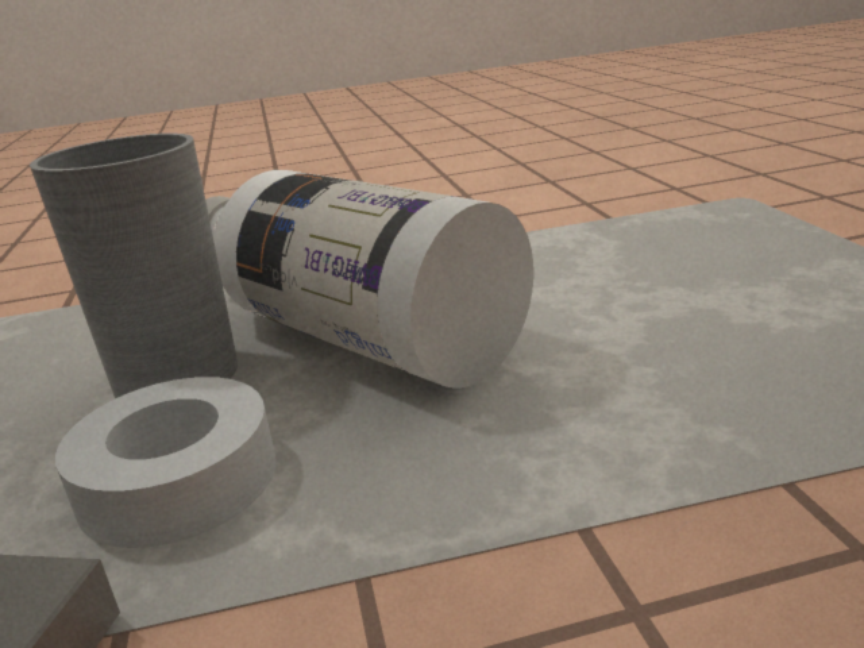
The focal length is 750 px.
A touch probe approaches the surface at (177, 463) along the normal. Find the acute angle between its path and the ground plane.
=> 90 deg.
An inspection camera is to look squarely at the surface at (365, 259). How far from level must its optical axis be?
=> 34 deg.
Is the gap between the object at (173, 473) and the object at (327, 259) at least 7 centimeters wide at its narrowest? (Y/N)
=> N.
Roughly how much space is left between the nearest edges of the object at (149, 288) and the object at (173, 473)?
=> 2 centimeters.
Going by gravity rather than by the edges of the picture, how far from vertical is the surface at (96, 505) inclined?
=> 0 deg.
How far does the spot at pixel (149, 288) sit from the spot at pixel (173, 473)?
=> 8 centimeters.
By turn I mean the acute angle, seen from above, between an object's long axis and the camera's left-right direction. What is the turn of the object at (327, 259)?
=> 43 deg.
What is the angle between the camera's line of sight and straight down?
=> 65 deg.
